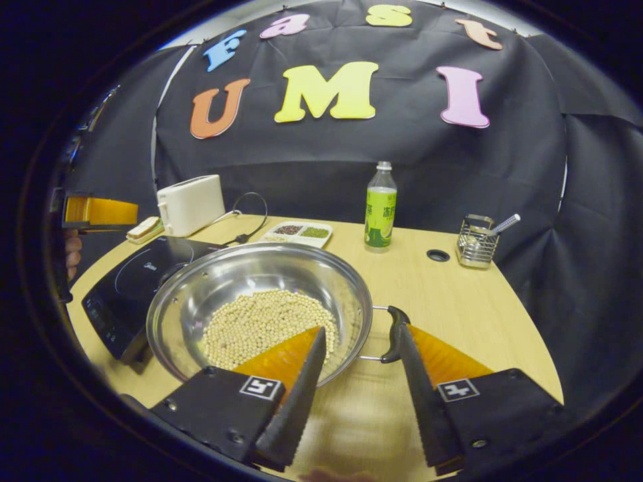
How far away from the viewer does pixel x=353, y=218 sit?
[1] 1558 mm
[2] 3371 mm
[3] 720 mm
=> 3
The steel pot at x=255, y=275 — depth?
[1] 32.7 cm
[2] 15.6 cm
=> 1
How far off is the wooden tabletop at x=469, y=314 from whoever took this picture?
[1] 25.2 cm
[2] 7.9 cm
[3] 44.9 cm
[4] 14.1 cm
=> 1
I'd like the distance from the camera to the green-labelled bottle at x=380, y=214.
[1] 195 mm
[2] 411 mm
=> 2
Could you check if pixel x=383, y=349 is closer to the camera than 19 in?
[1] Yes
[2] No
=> 1
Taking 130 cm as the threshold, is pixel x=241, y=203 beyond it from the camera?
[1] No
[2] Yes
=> 1
